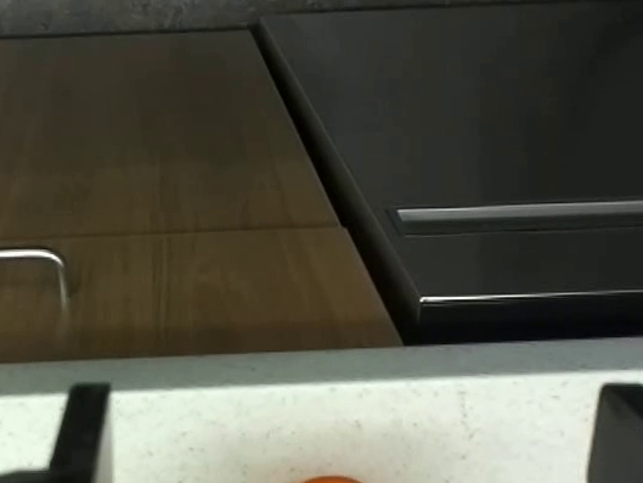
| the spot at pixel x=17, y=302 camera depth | 47.8 centimeters |
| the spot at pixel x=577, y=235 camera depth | 53.6 centimeters |
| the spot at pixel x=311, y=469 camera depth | 41.9 centimeters |
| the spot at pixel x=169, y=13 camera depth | 114.0 centimeters |
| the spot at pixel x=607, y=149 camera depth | 67.1 centimeters |
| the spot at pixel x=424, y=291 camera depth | 46.7 centimeters |
